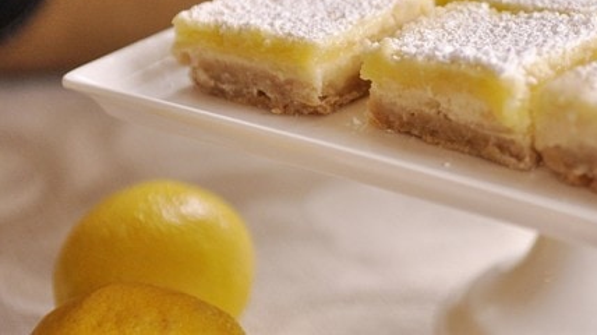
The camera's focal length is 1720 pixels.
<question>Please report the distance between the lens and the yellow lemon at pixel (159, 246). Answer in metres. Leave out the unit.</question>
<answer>0.565</answer>
